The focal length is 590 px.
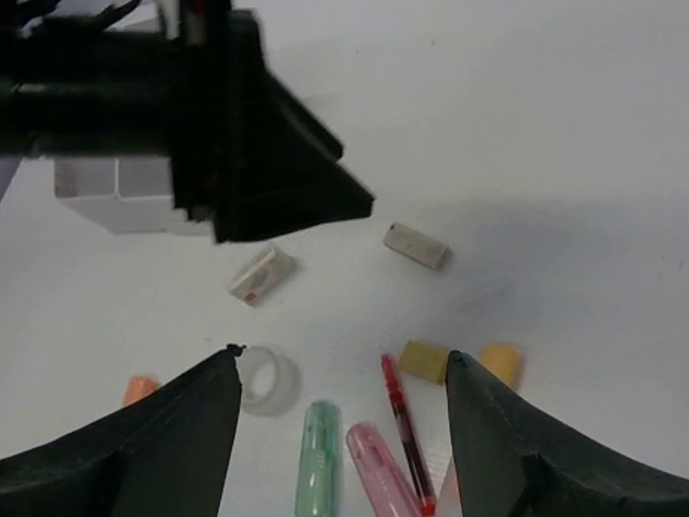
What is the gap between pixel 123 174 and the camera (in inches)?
21.62

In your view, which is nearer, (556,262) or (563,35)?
(556,262)

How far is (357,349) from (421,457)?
97 millimetres

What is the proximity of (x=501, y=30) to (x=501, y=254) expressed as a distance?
0.731 feet

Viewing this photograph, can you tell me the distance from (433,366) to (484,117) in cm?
21.7

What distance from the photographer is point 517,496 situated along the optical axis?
0.077 meters

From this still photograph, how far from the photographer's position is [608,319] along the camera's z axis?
36.7 centimetres

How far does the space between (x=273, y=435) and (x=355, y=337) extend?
97 millimetres

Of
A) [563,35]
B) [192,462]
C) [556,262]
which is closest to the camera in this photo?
[192,462]

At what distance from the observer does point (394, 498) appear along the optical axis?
0.367 m

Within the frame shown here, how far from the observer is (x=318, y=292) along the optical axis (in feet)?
1.582

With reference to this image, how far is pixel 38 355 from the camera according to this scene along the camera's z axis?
2.004 feet

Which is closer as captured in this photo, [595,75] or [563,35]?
[595,75]

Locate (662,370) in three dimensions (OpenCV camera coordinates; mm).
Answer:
(190, 67, 339)

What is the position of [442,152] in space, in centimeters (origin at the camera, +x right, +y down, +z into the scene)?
(8.2, -8.8, 49.1)

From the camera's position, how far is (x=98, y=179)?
0.612 meters

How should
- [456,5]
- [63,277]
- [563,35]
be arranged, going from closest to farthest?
1. [563,35]
2. [456,5]
3. [63,277]

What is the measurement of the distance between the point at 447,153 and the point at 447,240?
8.2cm

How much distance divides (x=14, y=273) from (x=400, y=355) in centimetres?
51.2

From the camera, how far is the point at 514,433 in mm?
89

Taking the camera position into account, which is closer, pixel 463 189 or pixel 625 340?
pixel 625 340

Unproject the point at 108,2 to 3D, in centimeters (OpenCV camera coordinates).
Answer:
(-33.5, -36.4, 86.2)

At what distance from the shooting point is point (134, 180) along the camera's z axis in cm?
55.5
